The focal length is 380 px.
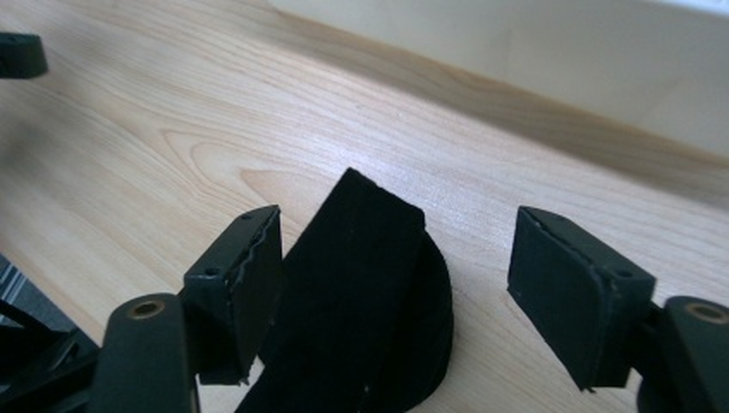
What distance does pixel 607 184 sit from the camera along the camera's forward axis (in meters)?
0.16

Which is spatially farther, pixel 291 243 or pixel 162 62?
pixel 162 62

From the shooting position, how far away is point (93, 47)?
0.944 feet

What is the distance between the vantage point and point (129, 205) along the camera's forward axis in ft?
0.78

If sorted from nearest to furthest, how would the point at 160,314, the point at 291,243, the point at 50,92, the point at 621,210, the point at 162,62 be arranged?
the point at 160,314
the point at 621,210
the point at 291,243
the point at 162,62
the point at 50,92

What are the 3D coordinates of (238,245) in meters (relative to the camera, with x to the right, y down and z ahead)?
(-0.027, 0.008, 0.080)

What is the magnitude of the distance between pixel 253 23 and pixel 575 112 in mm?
200

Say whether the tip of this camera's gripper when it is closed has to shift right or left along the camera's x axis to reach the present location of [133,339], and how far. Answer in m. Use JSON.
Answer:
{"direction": "left", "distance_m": 0.046}

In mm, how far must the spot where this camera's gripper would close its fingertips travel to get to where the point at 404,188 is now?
78

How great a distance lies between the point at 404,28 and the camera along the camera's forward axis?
0.18m

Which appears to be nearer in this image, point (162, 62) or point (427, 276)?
point (427, 276)

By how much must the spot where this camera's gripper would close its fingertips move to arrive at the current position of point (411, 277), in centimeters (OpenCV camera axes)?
(1.3, 2.6, 5.8)

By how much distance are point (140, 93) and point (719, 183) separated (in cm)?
32.7

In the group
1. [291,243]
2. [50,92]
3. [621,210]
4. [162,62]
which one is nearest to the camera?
[621,210]

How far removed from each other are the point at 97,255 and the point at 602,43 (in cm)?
28.4

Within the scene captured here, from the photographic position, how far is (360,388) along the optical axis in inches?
6.34

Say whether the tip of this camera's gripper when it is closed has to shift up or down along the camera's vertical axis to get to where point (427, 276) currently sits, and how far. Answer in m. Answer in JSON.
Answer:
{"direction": "down", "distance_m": 0.025}

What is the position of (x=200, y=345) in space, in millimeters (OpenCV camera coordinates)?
(-31, 26, 71)

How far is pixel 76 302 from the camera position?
0.23m

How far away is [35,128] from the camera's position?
28.4 centimetres

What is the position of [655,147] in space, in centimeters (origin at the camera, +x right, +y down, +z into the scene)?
(12.6, -2.5, 16.0)

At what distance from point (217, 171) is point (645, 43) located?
208 millimetres

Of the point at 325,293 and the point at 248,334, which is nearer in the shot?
the point at 248,334

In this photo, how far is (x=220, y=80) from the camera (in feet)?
0.79

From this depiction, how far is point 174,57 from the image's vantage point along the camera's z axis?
0.848 ft

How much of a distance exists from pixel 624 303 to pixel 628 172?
12.1 cm

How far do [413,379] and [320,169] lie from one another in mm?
113
